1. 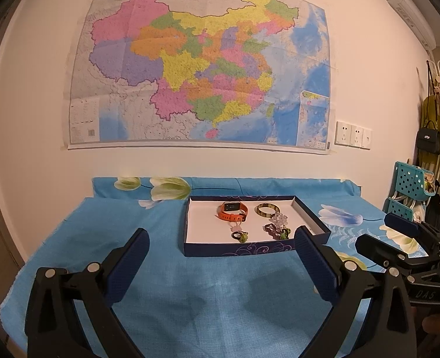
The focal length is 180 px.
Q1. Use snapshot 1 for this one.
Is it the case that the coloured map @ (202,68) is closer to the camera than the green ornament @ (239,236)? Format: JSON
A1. {"estimate": false}

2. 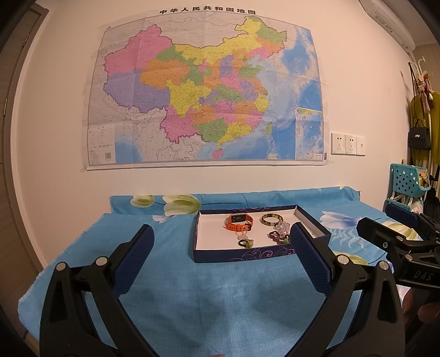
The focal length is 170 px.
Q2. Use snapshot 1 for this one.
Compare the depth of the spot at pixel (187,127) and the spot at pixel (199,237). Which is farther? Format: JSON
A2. {"estimate": "spot at pixel (187,127)"}

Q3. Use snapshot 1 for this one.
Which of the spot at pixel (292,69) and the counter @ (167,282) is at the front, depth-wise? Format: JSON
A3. {"estimate": "counter @ (167,282)"}

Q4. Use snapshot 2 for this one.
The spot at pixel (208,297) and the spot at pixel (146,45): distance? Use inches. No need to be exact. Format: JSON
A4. {"estimate_in": 29}

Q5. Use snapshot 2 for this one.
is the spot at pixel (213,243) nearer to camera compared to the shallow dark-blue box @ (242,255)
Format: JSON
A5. {"estimate": false}

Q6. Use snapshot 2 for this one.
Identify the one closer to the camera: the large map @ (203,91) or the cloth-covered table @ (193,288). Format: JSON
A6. {"estimate": "cloth-covered table"}

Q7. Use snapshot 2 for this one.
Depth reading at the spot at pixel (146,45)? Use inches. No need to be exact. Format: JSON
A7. {"estimate_in": 17}

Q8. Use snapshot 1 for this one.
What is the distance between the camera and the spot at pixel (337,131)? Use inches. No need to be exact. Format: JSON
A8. {"estimate_in": 22}

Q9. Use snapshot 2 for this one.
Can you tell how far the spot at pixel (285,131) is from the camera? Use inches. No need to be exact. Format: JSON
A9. {"estimate_in": 21}

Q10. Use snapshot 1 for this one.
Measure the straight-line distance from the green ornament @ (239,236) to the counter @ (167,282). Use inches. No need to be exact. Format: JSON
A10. {"estimate_in": 7}

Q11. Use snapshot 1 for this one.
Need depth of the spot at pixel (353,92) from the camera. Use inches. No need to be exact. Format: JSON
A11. {"estimate_in": 20}

